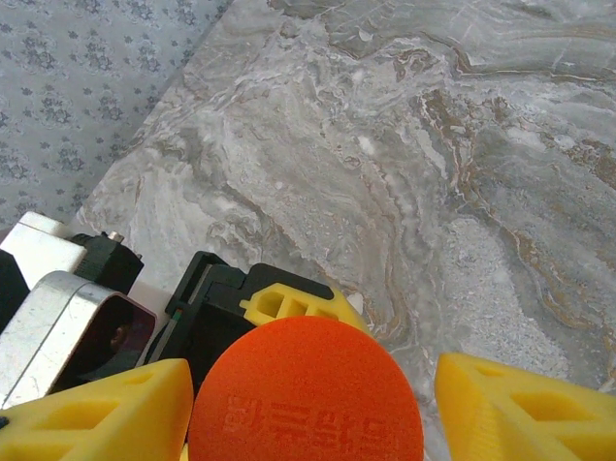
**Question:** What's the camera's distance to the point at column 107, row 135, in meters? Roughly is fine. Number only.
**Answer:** 0.70

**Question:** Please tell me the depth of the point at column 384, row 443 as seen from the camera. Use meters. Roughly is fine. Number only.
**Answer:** 0.07

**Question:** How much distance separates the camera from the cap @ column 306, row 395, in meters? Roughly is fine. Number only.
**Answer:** 0.08

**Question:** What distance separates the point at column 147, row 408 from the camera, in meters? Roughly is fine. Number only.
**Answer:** 0.07

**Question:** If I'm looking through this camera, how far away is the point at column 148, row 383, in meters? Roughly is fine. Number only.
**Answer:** 0.08

